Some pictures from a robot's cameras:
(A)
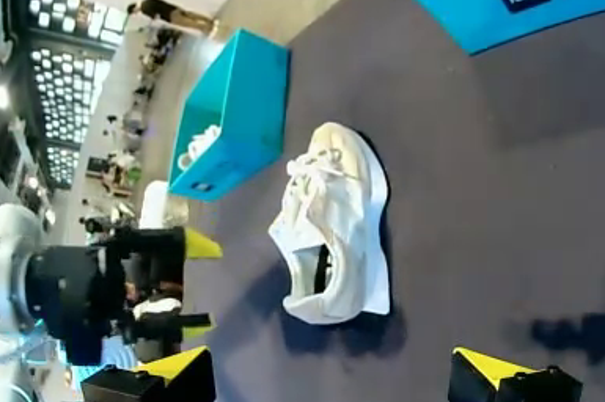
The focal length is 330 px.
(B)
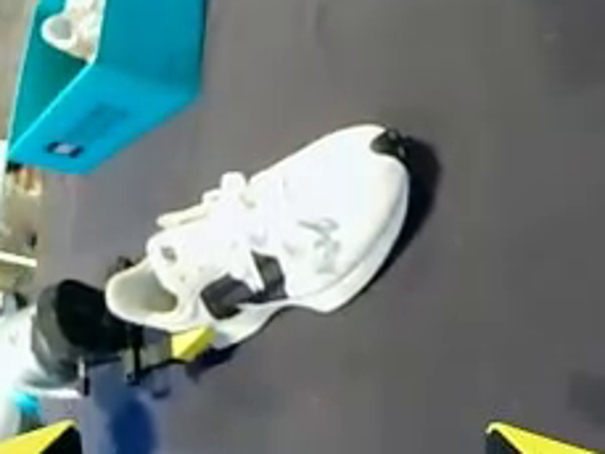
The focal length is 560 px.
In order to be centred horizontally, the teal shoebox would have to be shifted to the right.
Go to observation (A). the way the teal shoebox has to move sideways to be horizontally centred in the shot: left.
